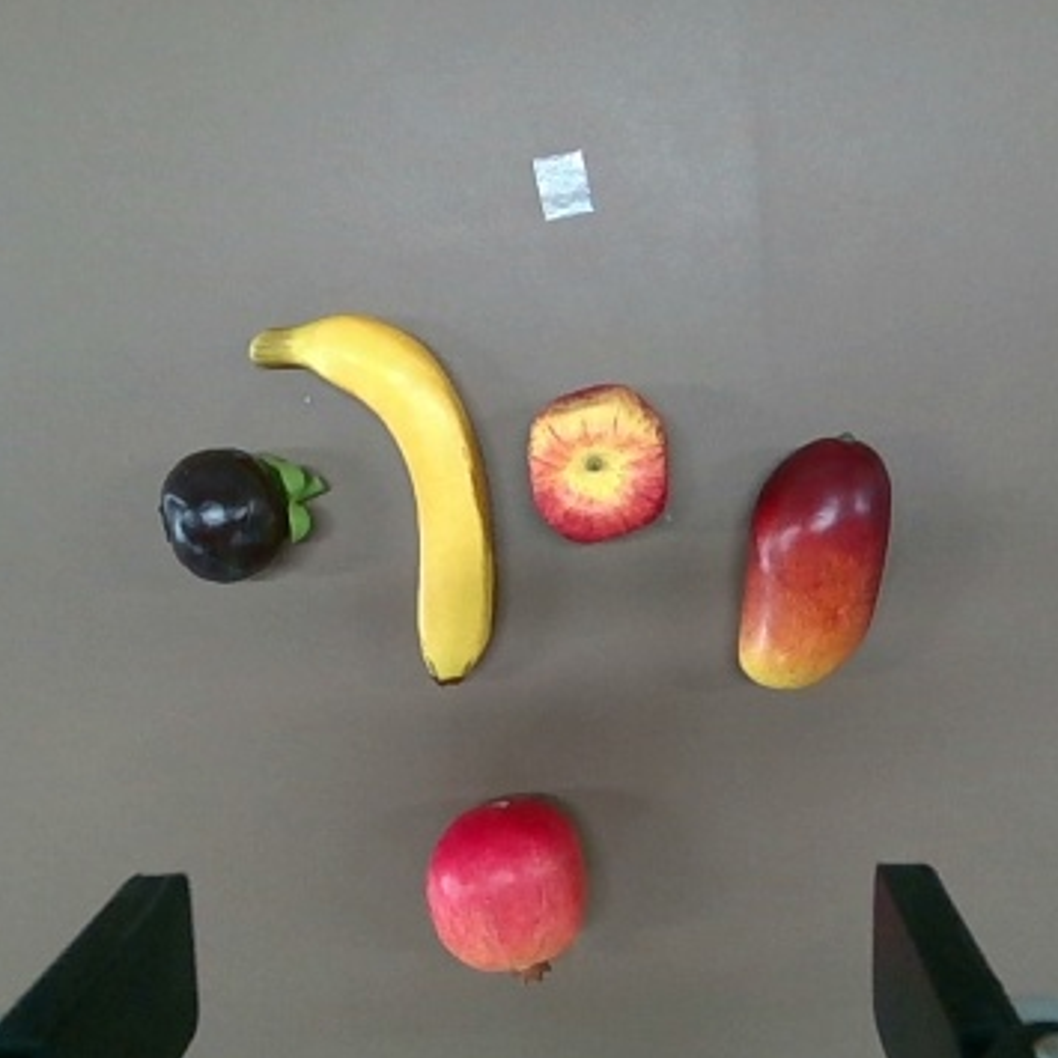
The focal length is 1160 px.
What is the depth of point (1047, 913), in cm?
59.0
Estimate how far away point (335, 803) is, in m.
0.59
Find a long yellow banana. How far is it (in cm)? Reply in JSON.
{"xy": [436, 478], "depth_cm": 53.2}
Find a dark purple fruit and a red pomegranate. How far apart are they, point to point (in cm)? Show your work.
Dark purple fruit: pixel (225, 514), depth: about 52.0 cm
Red pomegranate: pixel (511, 886), depth: about 53.0 cm
Difference in the image plane: about 21.4 cm
Depth difference = 53.0 - 52.0 = 1.0 cm
Straight-line distance = sqrt(difference in the image plane^2 + depth difference^2) = sqrt(21.4^2 + 1.0^2) = 21.4 cm
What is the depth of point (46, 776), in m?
0.59
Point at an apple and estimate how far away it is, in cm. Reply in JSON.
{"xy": [597, 466], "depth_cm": 50.6}
